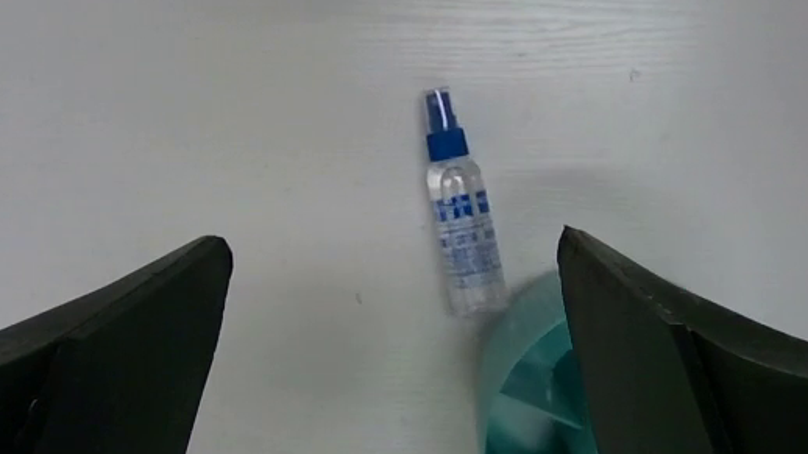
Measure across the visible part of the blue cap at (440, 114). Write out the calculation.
Actual size ≈ 4.0 cm
Edge pixels: (436, 90), (449, 157)
Apparent size = √((449 - 436)² + (157 - 90)²) = 68 px
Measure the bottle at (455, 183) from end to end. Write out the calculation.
Actual size ≈ 13.6 cm
Edge pixels: (436, 89), (481, 312)
Apparent size = √((481 - 436)² + (312 - 89)²) = 227 px
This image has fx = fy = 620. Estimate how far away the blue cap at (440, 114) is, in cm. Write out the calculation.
Distance = focal length · actual size / apparent size = 620 · 4.0 / 68 = 36.5 cm
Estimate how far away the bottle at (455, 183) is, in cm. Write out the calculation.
Distance = focal length · actual size / apparent size = 620 · 13.6 / 227 = 37.1 cm
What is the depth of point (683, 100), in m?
0.36
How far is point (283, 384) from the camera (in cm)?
38.0
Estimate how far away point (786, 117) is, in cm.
35.9
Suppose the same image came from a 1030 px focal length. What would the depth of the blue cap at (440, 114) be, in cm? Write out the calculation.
Distance = focal length · actual size / apparent size = 1030 · 4.0 / 68 = 60.6 cm
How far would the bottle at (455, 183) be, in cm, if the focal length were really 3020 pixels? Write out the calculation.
Distance = focal length · actual size / apparent size = 3020 · 13.6 / 227 = 180.9 cm
